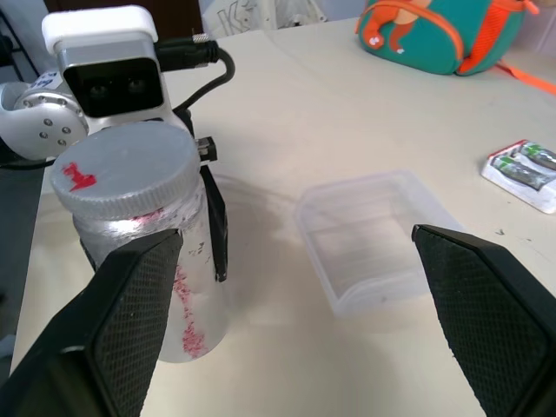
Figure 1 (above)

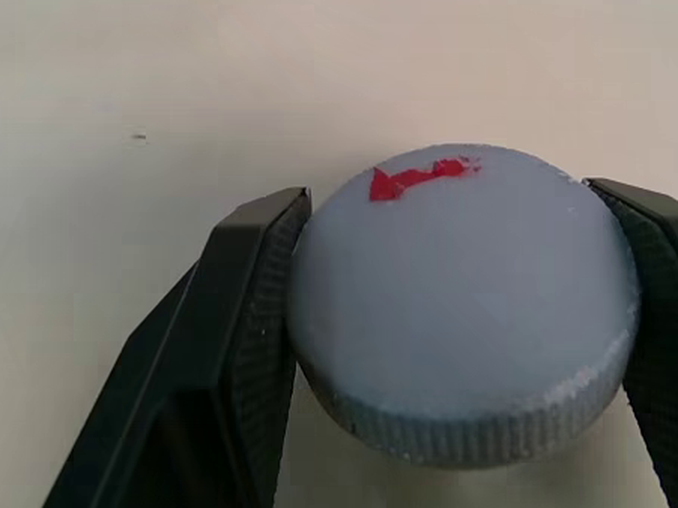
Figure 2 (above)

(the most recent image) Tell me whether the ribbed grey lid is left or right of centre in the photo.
Right
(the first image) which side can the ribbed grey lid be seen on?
Left
